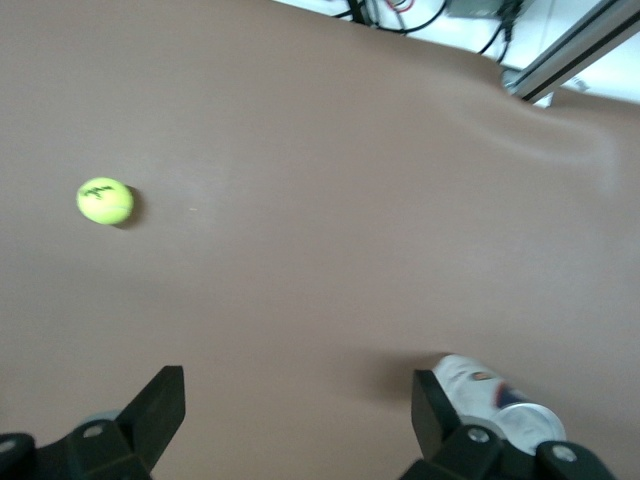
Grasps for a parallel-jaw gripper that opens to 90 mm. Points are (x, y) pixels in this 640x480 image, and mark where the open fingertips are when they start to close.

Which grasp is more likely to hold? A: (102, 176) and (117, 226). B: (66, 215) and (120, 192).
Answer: A

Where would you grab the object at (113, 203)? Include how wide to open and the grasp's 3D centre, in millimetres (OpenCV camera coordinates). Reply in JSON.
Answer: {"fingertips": [[101, 230], [115, 174]], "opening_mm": 86, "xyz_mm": [-322, -63, 577]}

